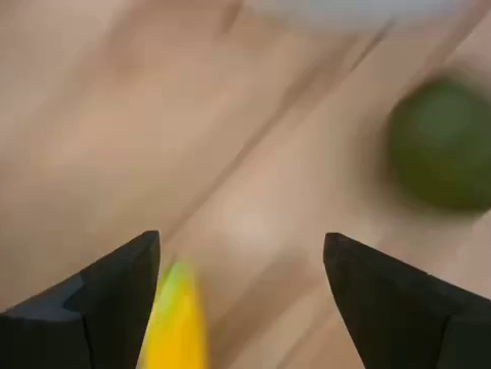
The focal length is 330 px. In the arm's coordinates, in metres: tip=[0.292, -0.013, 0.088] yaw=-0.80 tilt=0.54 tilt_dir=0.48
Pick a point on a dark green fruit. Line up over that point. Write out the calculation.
Dark green fruit: at (454, 147)
Where the gripper would land: (208, 244)
Error right in the image ~ 0.110 m
Error up in the image ~ 0.045 m
Image right, in the arm's axes = (cos(yaw), sin(yaw)) = (cos(-0.80), sin(-0.80)) = (0.697, -0.717)
Image up, in the arm's axes = (-sin(yaw), cos(yaw)) = (0.717, 0.697)
Move = error right * image right + error up * image up = 0.110 * (0.697, -0.717) + 0.045 * (0.717, 0.697) = (0.109, -0.048) m
Target = tip + move = (0.292, -0.013) + (0.109, -0.048) = (0.401, -0.061) m
Length of the move = sqrt(0.109**2 + (-0.048)**2) = 0.119 m
Already lined up (within 0.02 m)? 0.119 >= 0.02, so no
